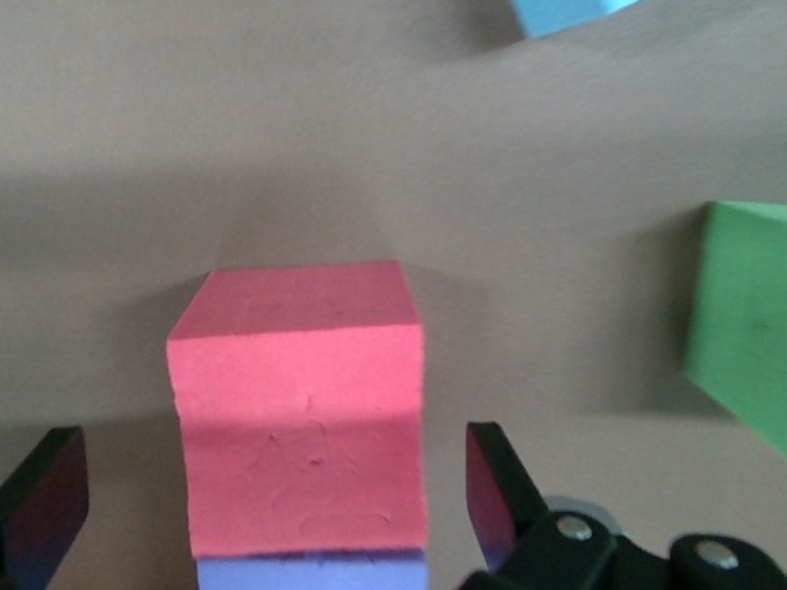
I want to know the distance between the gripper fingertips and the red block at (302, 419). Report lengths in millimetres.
16
